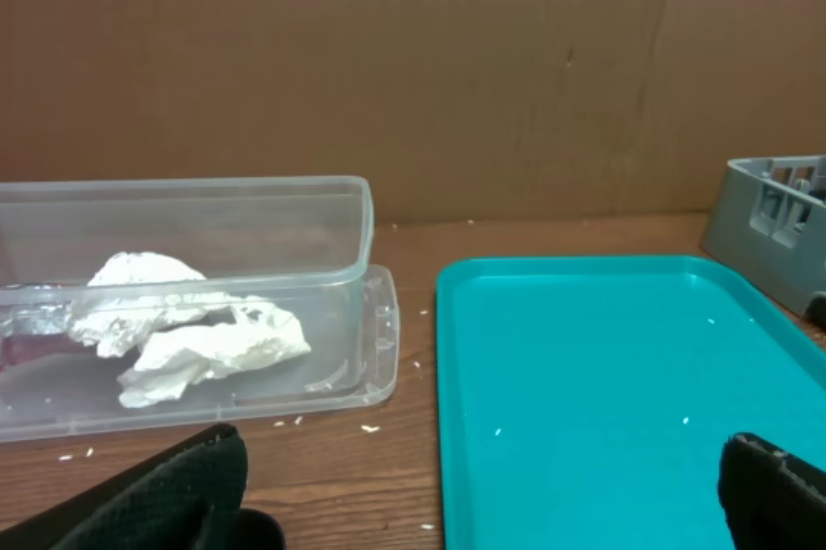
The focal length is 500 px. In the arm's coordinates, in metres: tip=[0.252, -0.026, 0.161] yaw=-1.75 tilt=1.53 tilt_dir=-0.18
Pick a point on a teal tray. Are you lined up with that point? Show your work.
Teal tray: at (621, 358)
Where the gripper would land if lowered straight down: below the picture
Gap right in the picture ≈ 0.119 m
Gap up in the picture ≈ 0.248 m
Picture right, in the arm's axes = (cos(yaw), sin(yaw)) = (cos(-1.75), sin(-1.75)) = (-0.178, -0.984)
Picture up, in the arm's axes = (-sin(yaw), cos(yaw)) = (0.984, -0.178)
Move = gap right × picture right + gap up × picture up = 0.119 × (-0.178, -0.984) + 0.248 × (0.984, -0.178) = (0.223, -0.161) m
Target = tip + move = (0.252, -0.026) + (0.223, -0.161) = (0.475, -0.187) m
Length of the move = √(0.223² + (-0.161)²) = 0.275 m
Lined up (within 0.02 m)? 0.275 ≥ 0.02, so no
